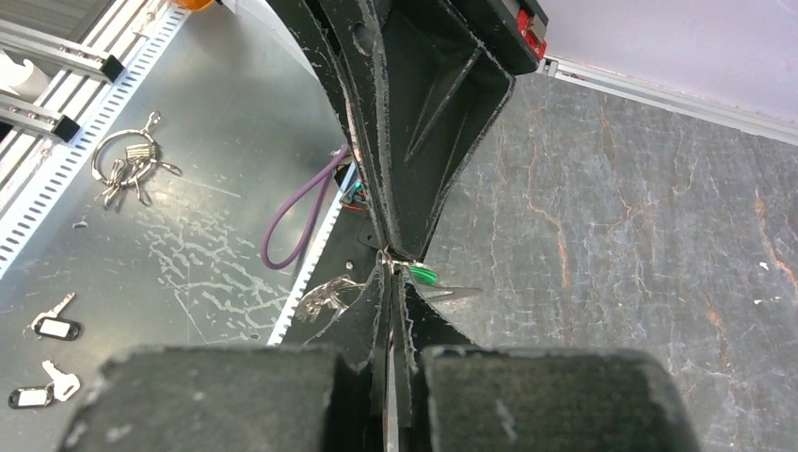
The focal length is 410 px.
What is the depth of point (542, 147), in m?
0.535
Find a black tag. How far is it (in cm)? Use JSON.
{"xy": [56, 329], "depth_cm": 45.8}
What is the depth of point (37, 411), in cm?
43.5
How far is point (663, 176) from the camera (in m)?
0.518
